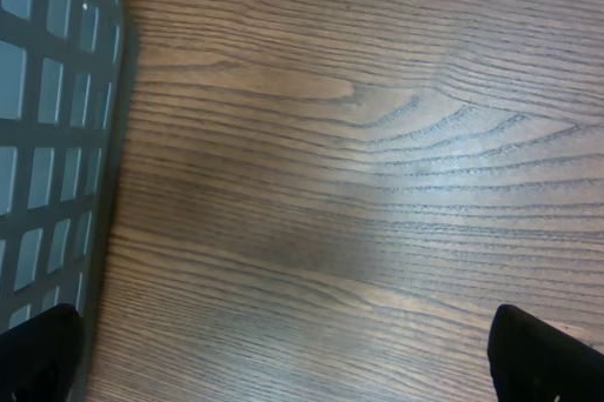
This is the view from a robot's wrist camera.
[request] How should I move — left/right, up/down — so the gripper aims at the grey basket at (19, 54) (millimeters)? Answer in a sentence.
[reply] In the plane normal to the approach direction, the tool must move to align with the grey basket by 96 millimeters to the left and 56 millimeters up.
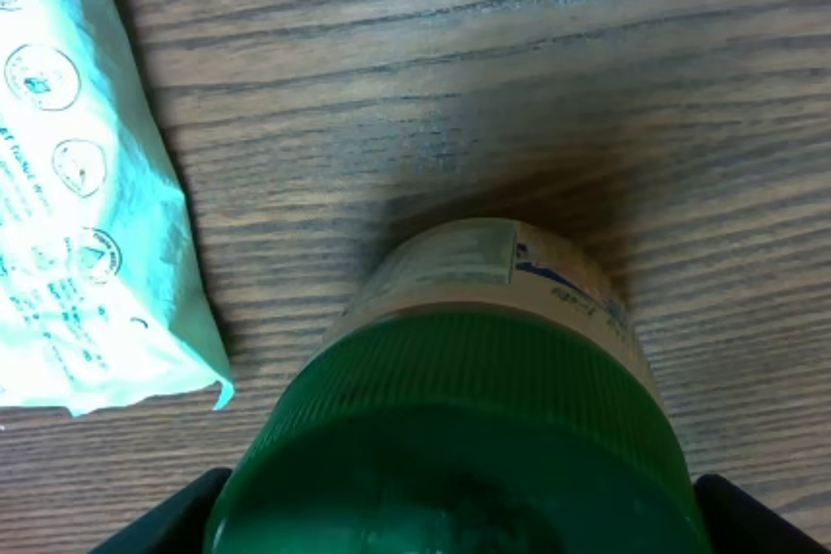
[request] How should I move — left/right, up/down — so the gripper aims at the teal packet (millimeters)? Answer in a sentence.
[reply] In the plane normal to the approach direction, the tool must move to align with the teal packet by 97 millimeters to the left and 12 millimeters up.
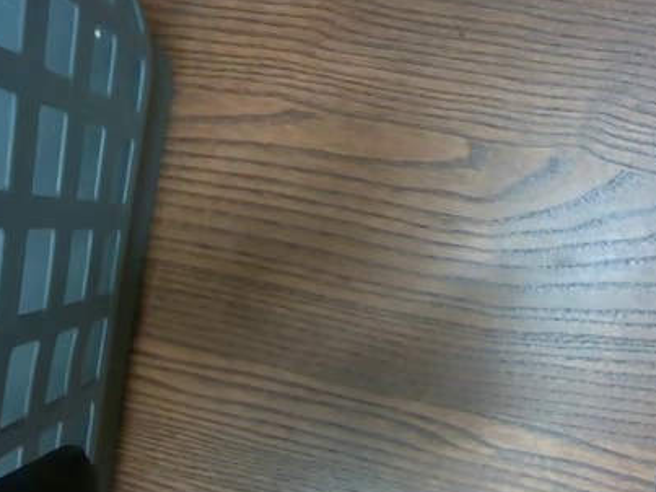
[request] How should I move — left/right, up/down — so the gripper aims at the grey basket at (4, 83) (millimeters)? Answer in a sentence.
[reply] In the plane normal to the approach direction, the tool must move to align with the grey basket by 95 millimeters to the left and 60 millimeters up.
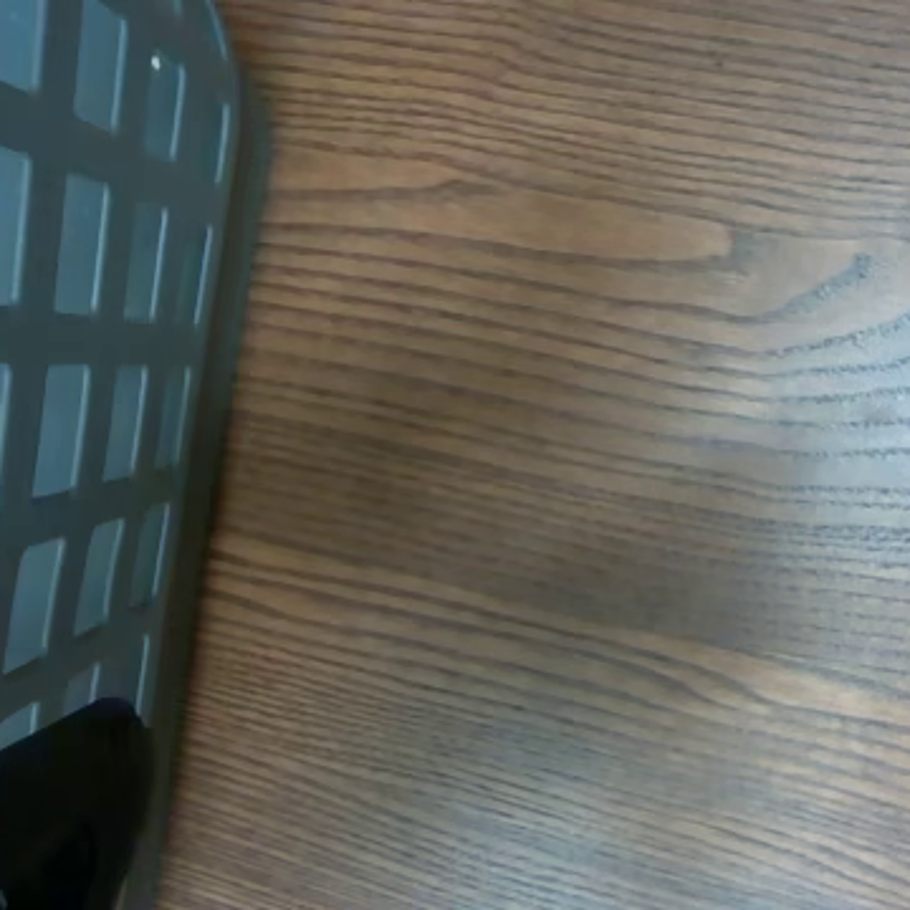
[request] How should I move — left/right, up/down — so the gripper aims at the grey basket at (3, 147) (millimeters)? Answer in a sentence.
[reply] In the plane normal to the approach direction, the tool must move to align with the grey basket by 96 millimeters to the left and 59 millimeters up.
